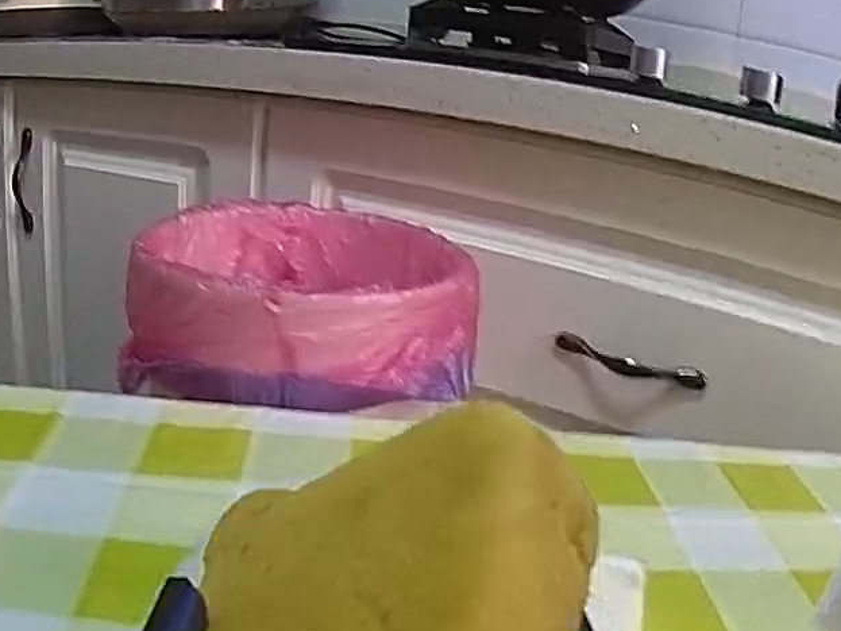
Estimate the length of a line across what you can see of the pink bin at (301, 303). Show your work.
True size ≈ 23.3 cm
Edge pixels: (125, 291), (479, 321)
Apparent size = √((479 − 125)² + (321 − 291)²) = 355 px
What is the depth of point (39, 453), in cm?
42.4
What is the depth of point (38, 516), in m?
0.373
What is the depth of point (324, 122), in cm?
70.5
